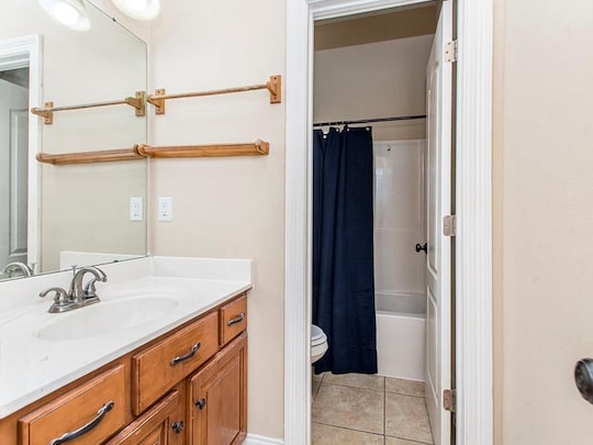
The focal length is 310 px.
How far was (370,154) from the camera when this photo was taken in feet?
8.06

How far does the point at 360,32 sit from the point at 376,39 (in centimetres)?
19

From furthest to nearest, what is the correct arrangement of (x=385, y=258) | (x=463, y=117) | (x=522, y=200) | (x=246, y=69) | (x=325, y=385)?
1. (x=385, y=258)
2. (x=325, y=385)
3. (x=246, y=69)
4. (x=463, y=117)
5. (x=522, y=200)

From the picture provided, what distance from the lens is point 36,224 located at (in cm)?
113

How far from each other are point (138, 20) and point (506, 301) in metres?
2.04

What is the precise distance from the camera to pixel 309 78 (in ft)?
4.53

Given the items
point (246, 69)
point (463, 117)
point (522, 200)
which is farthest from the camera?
point (246, 69)

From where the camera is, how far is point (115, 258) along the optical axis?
1.45m

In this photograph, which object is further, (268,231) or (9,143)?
(268,231)

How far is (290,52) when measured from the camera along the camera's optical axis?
53.8 inches

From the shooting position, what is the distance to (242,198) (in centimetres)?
148

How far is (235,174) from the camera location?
1481mm

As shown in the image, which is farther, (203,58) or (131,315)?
(203,58)

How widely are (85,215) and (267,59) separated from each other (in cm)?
107

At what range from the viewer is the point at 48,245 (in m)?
1.18

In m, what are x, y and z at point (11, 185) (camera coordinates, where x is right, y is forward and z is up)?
(-0.96, 1.04, 0.13)

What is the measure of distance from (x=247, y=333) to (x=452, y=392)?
934mm

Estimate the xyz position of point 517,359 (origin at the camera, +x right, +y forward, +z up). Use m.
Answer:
(0.74, 1.05, -0.46)

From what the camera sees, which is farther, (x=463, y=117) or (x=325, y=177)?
(x=325, y=177)

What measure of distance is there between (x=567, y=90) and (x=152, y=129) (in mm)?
1647

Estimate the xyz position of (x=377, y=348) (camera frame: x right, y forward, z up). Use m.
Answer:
(0.59, 2.28, -0.91)

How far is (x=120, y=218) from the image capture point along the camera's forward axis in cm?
151

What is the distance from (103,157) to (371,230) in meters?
1.79
